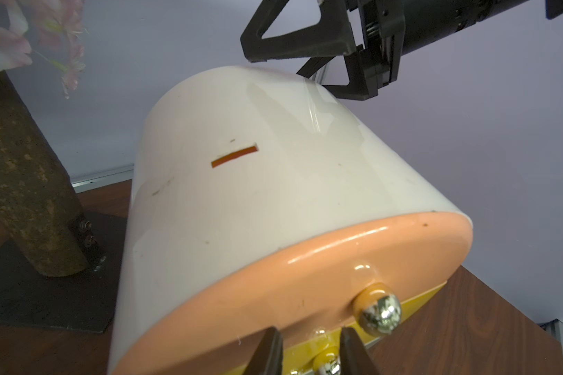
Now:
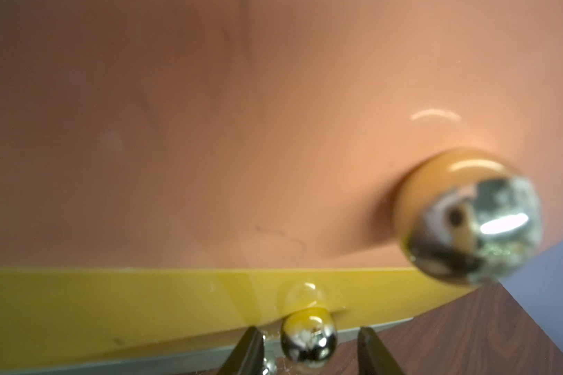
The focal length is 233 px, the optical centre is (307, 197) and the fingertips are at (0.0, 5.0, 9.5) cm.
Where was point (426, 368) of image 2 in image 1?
[420, 363]
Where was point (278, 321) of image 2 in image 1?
[310, 362]
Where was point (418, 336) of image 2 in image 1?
[410, 338]
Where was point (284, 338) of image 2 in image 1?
[315, 370]
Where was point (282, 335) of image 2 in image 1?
[314, 369]
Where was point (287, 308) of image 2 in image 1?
[313, 353]
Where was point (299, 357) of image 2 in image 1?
out of view
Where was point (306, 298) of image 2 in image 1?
[323, 343]
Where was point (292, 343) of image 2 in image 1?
[320, 373]
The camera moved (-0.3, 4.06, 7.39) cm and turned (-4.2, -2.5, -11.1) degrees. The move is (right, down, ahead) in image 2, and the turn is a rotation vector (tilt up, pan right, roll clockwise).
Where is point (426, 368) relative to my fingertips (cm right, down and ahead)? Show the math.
In image 1: (420, 363)
Lens distortion: small, but non-square pixels can throw off triangulation
Depth ~ 25.6 cm
Right of the camera ~ 13.1 cm
Down from the camera ~ 17.5 cm
Offset = (right, down, depth) - fingertips = (13.1, 17.5, 25.6) - (0.0, 5.0, 9.5) = (13.1, 12.5, 16.1) cm
Between the fingers? no
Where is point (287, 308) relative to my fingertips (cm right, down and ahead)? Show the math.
In image 1: (313, 353)
Lens distortion: small, but non-square pixels can throw off triangulation
Depth ~ 9.5 cm
Right of the camera ~ -0.8 cm
Down from the camera ~ 4.2 cm
Offset = (right, down, depth) - fingertips = (-0.8, 4.2, 9.5) - (0.0, 5.0, 9.5) = (-0.8, -0.8, 0.0) cm
Between the fingers? yes
